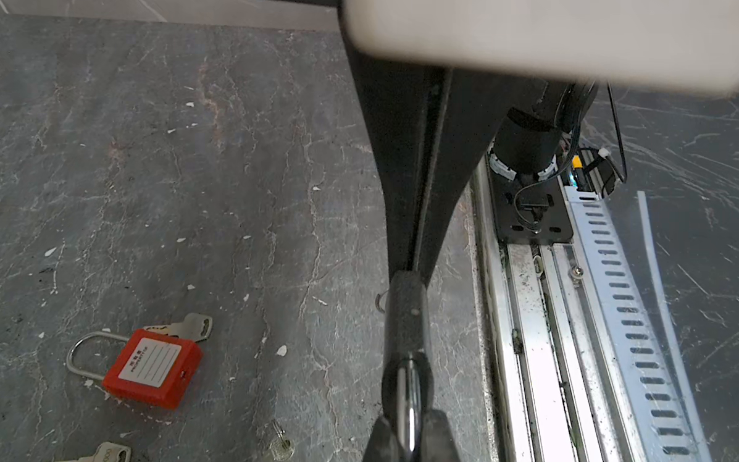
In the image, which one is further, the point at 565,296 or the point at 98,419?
the point at 565,296

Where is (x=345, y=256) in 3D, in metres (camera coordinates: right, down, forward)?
(-0.019, 0.019, 0.374)

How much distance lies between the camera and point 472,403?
295 millimetres

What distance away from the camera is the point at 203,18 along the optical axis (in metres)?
0.691

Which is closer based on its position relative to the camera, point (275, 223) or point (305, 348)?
point (305, 348)

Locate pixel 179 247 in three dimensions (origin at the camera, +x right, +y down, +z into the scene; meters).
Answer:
(-0.164, 0.012, 0.386)

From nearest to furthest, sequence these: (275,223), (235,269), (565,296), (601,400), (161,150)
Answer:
(601,400) < (565,296) < (235,269) < (275,223) < (161,150)

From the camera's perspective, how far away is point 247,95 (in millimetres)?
521

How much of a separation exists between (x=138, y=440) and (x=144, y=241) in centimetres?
16.1

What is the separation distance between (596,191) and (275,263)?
1.064 ft

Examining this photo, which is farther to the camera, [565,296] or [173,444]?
[565,296]

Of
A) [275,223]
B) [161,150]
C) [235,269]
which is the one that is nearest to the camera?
[235,269]

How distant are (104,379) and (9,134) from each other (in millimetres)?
338

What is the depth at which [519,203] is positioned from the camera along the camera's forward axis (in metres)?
0.382

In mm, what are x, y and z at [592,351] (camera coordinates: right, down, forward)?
(175, 87, 313)

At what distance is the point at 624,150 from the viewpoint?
44.0 cm

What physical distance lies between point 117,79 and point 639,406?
641 millimetres

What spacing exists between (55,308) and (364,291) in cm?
24.0

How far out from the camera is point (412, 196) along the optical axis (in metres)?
0.107

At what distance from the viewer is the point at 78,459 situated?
28.9 centimetres

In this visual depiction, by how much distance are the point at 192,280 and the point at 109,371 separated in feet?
0.278

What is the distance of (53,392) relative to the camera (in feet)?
1.033

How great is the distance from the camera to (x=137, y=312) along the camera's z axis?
34.9cm
